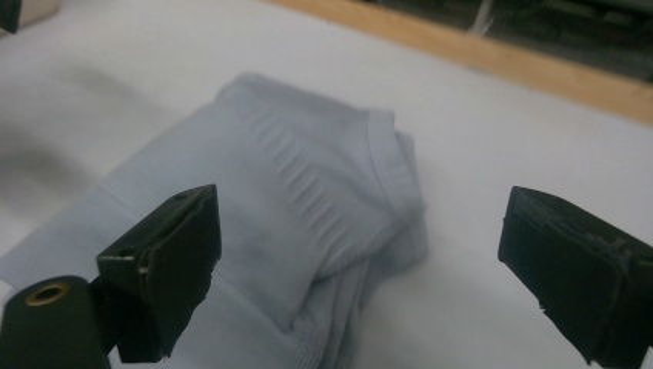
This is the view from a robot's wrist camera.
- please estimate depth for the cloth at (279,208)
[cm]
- 13.9 cm
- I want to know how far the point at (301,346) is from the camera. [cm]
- 12.3 cm
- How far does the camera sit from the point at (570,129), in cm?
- 25.1 cm
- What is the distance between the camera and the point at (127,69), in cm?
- 29.0 cm
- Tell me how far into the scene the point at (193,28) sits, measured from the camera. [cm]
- 33.3 cm
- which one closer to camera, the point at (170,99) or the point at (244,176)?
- the point at (244,176)
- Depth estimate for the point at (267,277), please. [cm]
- 12.9 cm
